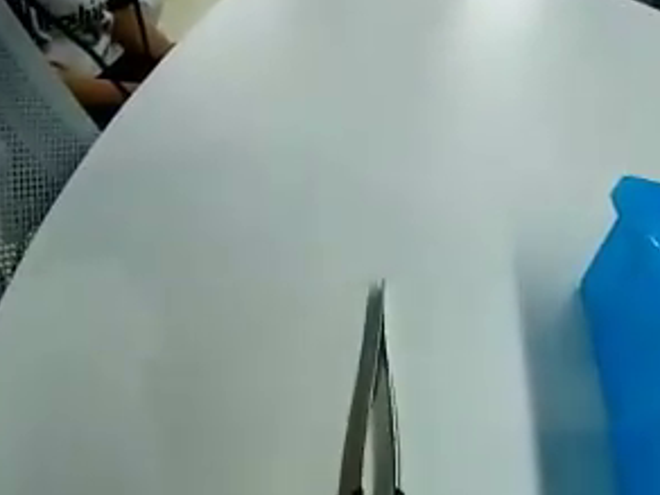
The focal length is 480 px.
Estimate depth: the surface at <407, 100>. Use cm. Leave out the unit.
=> 27
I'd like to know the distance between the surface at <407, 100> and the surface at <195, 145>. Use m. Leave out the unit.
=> 0.12
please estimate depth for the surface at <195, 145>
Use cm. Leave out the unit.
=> 24
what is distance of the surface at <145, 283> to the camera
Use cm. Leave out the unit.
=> 18
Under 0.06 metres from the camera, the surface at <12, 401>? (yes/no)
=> No
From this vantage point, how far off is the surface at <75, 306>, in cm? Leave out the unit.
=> 17
